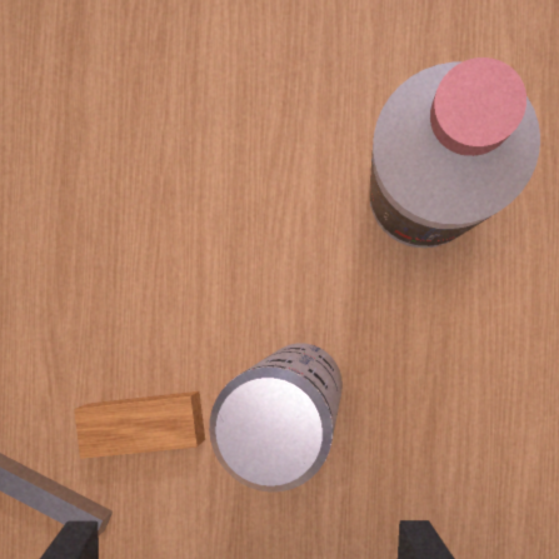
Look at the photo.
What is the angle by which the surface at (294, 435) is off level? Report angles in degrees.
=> 0
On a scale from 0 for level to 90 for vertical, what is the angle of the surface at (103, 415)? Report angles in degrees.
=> 0
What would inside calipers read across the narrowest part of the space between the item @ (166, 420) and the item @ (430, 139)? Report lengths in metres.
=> 0.161
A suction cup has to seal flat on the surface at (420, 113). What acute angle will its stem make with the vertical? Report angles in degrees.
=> 57
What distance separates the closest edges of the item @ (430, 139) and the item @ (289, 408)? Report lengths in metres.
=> 0.084
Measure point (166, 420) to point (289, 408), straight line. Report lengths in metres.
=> 0.152
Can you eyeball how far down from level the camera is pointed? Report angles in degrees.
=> 81
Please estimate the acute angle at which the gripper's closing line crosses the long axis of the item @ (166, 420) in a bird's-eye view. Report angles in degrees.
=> 8
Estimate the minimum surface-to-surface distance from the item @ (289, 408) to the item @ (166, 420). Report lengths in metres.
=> 0.043
